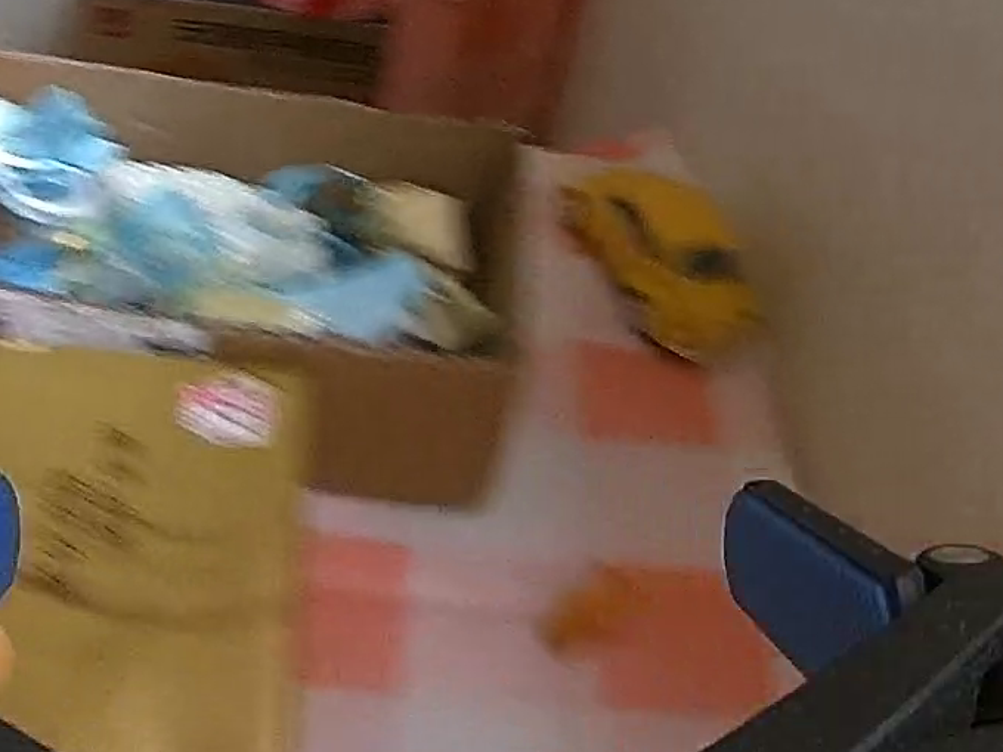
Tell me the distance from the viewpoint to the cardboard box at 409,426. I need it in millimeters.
Its depth is about 316 millimeters.
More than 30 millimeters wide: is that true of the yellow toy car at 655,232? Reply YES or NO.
YES
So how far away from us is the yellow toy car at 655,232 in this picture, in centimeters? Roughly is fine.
I'd estimate 43 centimeters.
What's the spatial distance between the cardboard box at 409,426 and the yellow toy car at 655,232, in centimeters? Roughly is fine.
Around 16 centimeters, point to point.
